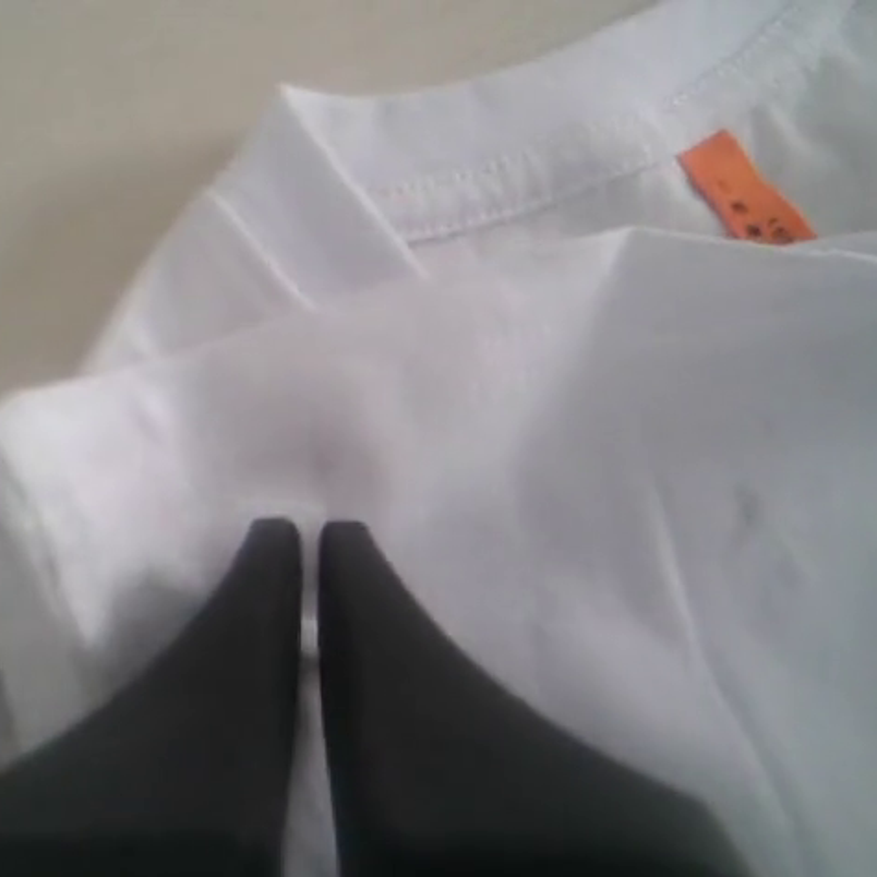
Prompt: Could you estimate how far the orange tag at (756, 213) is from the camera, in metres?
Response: 0.169 metres

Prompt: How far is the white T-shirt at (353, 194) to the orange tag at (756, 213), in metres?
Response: 0.078 metres

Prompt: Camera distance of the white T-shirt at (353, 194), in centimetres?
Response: 14.7 centimetres

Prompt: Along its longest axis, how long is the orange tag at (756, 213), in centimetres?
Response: 2.4 centimetres

